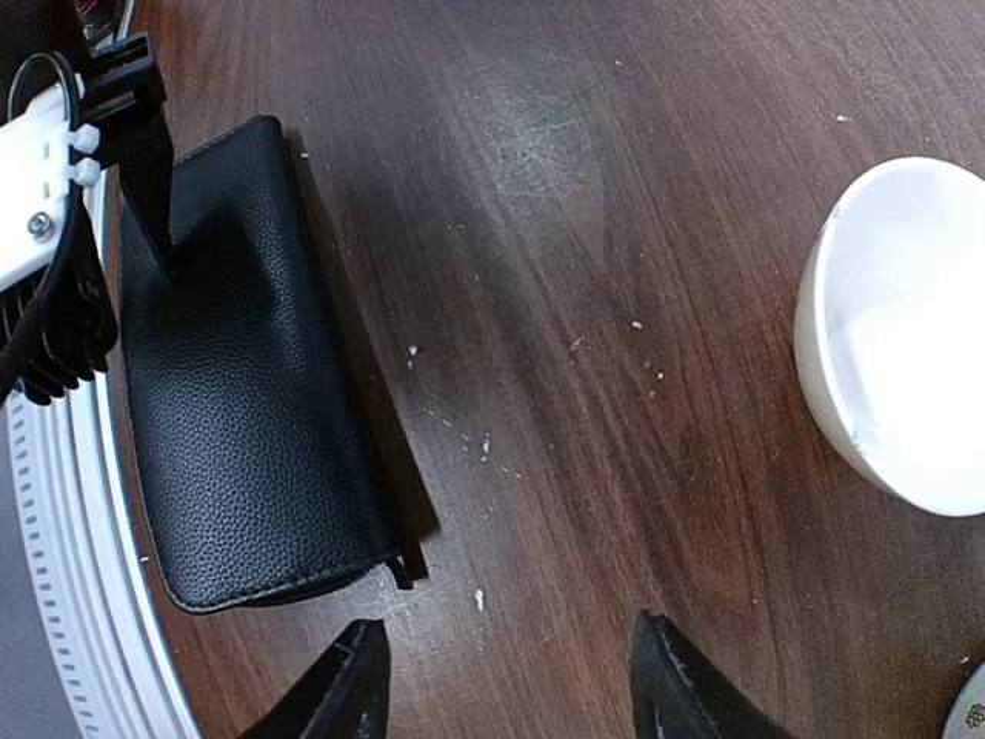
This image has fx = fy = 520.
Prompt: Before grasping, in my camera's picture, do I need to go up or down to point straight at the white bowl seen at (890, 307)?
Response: up

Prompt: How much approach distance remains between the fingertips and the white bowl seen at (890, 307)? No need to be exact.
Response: 4 inches

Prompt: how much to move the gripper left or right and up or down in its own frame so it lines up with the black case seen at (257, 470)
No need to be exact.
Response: 4 inches left, 1 inch down

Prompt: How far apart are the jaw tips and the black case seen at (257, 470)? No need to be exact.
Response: 5 inches

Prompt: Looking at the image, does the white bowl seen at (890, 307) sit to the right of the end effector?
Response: yes

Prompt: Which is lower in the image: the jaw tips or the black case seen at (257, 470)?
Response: the jaw tips

